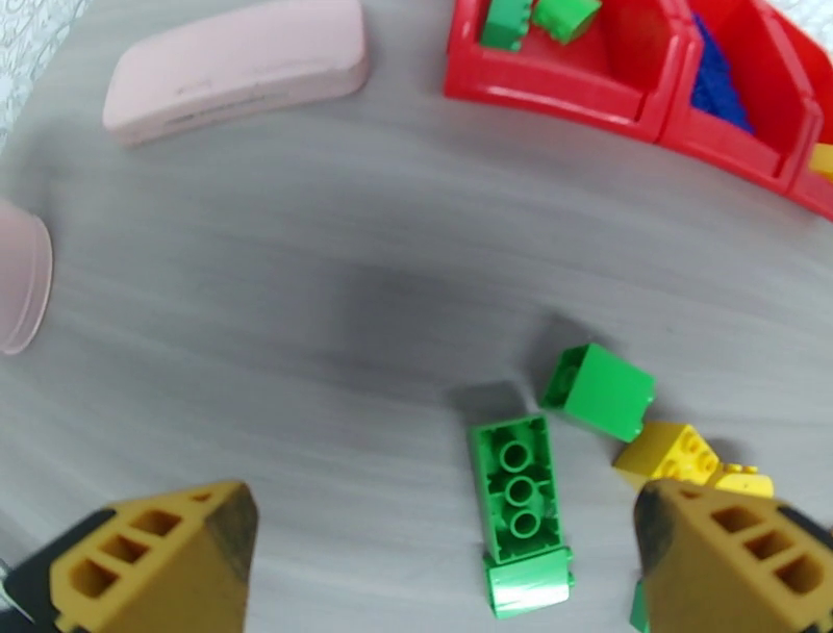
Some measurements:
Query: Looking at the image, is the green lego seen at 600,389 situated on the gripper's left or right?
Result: right
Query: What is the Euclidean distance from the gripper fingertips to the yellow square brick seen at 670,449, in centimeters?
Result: 12.9
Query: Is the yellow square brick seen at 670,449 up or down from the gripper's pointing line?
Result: down
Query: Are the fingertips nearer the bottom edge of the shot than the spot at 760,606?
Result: no
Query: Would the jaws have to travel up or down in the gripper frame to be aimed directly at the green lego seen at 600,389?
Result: down
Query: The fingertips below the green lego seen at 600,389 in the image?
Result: yes
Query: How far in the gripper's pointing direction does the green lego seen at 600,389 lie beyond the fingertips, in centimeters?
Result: 7.9
